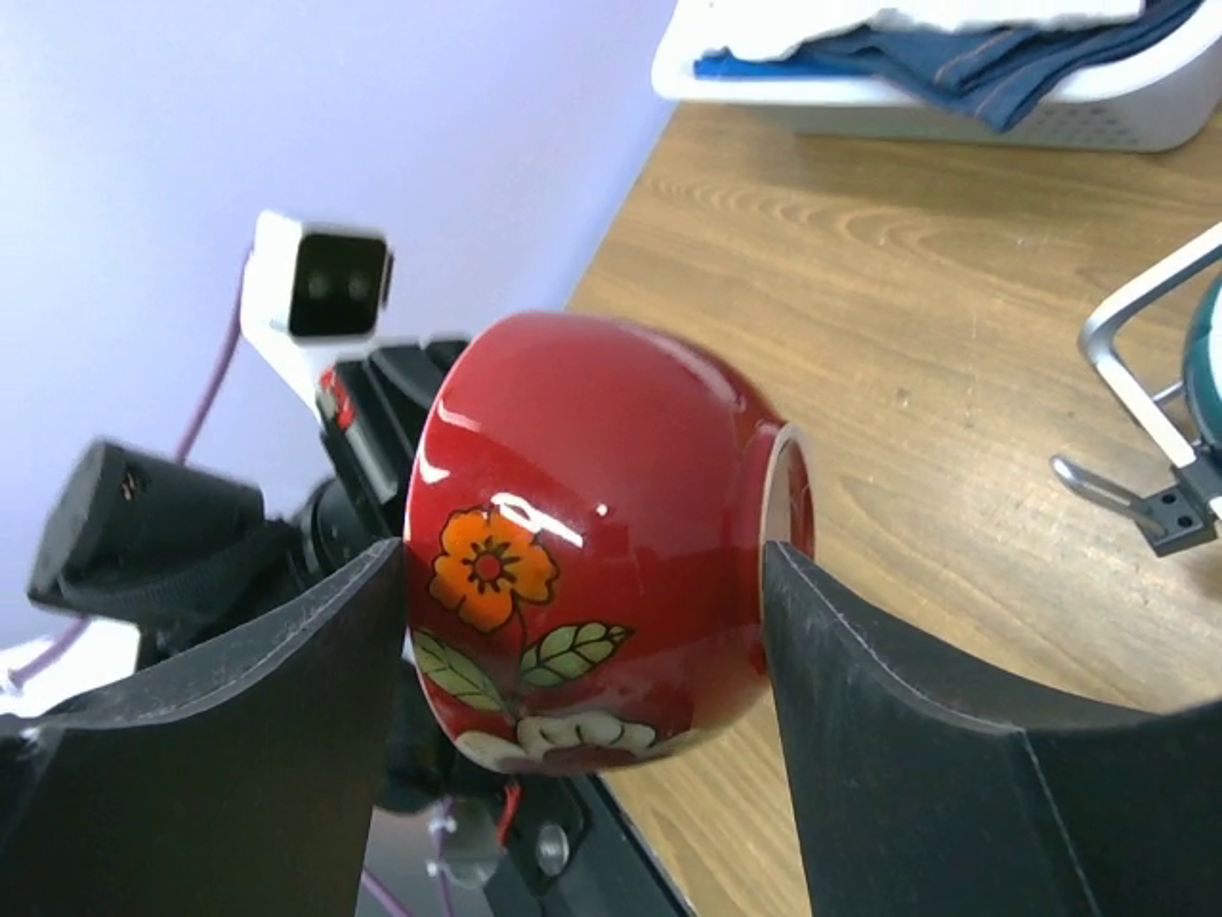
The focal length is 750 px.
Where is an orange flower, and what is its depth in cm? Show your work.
Pixel: (489, 568)
Endpoints: (442, 540), (538, 603)
Size in the image = √((538 − 442)² + (603 − 540)²) = 115 px
Physical size ≈ 2.1 cm
Distance = focal length × physical size ÷ size in the image = 750 × 2.1 ÷ 115 = 13.7 cm
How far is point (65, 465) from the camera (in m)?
0.584
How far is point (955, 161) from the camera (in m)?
0.441
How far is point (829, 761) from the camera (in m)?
0.100
